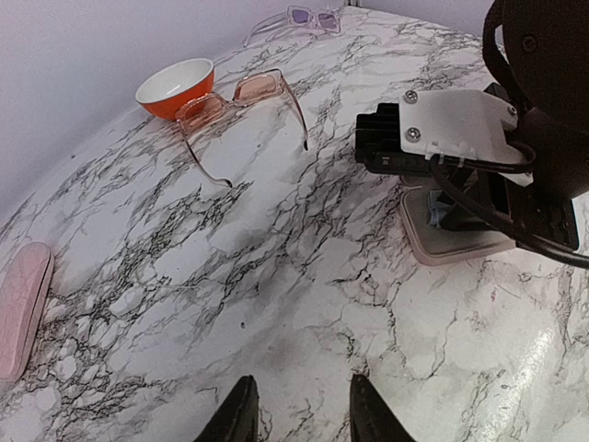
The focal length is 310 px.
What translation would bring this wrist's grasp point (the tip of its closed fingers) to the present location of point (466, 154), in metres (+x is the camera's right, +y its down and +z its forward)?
(0.073, -0.086, 0.031)

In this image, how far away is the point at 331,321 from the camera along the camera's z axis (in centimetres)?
21.2

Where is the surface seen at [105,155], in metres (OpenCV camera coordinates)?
(-0.290, -0.107, 0.392)

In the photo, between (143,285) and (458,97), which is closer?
(458,97)

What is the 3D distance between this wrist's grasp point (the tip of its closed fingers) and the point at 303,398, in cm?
10.8

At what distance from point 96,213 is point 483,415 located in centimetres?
42.6

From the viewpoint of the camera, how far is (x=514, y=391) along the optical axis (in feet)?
0.52

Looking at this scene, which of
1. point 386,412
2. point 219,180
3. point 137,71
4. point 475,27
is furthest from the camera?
point 475,27

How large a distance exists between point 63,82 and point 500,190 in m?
0.58

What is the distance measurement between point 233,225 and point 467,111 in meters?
0.21

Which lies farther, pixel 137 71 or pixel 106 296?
pixel 137 71

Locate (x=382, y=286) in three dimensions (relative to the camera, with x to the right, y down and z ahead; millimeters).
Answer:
(60, 44, 222)

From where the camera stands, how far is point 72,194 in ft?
1.16

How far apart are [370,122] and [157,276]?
0.22 meters

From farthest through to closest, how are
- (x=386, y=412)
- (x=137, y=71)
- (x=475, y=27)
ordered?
1. (x=475, y=27)
2. (x=137, y=71)
3. (x=386, y=412)

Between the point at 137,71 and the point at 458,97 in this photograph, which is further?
the point at 137,71

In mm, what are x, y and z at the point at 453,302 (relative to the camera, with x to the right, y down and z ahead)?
(112, 55, 205)

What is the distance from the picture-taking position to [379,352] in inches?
7.65

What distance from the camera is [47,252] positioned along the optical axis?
265 millimetres

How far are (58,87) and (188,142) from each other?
0.900 ft

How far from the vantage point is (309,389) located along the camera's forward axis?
0.19 metres

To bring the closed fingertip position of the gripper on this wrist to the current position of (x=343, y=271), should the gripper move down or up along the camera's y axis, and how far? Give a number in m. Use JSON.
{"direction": "up", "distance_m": 0.020}

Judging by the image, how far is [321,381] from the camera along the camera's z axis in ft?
0.62

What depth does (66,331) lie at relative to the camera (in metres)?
0.23

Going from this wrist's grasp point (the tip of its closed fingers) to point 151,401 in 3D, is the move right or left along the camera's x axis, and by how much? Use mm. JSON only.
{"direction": "left", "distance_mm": 113}

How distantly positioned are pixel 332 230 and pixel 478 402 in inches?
6.87

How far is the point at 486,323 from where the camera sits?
191 millimetres
